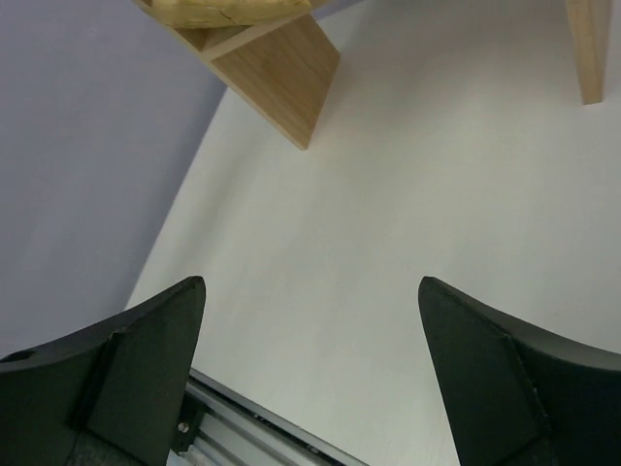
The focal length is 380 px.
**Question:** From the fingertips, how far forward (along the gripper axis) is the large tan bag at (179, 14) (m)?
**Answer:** 0.341 meters

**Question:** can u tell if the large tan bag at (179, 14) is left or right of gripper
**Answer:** Left

